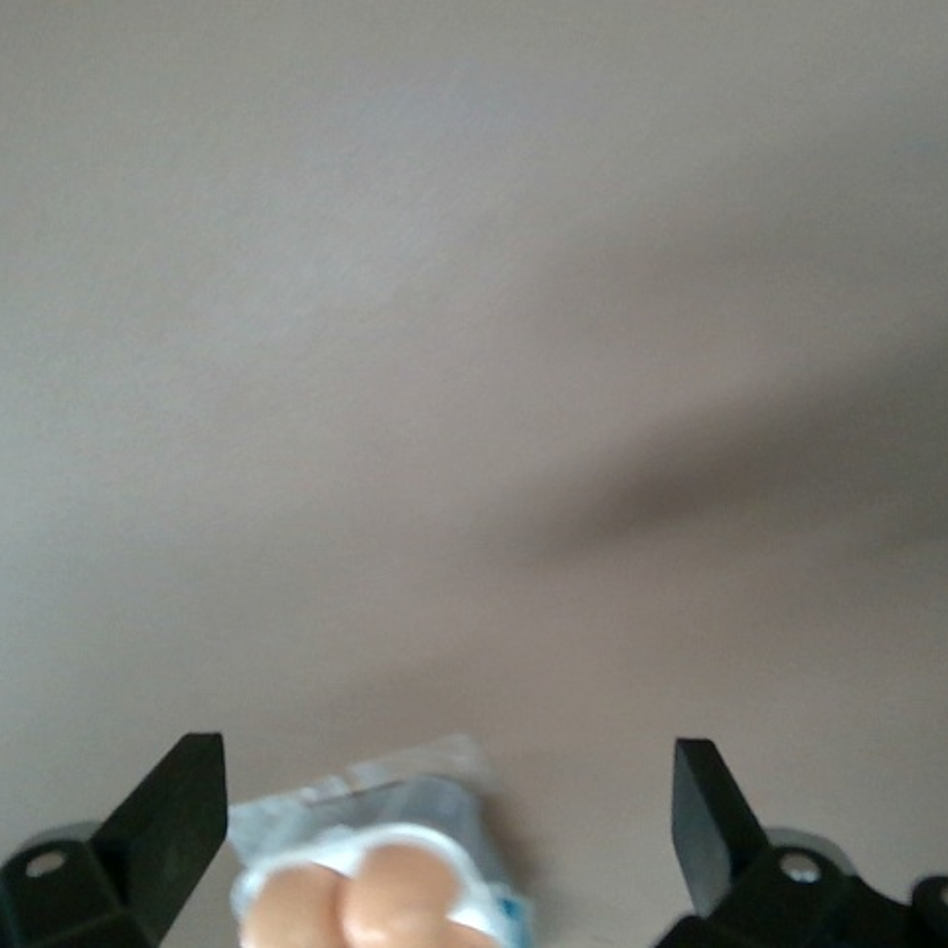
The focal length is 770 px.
From the viewpoint of this photo, the brown egg at (293, 913) is 30 cm away.
To be in line with the brown egg at (293, 913), the fingertips should slide 7 cm left.
In the gripper's frame, the brown egg at (293, 913) sits relative to its pointing line, up or down, at 13 cm down.
